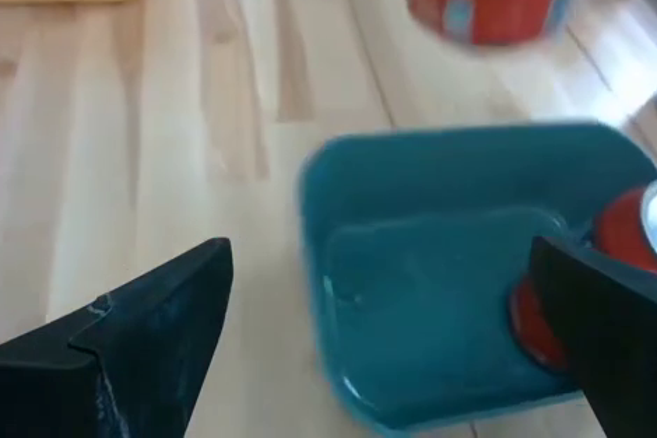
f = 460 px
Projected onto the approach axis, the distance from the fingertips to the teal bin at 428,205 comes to 0.18 metres.
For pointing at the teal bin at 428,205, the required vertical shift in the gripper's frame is down.
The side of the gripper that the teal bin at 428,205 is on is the right.
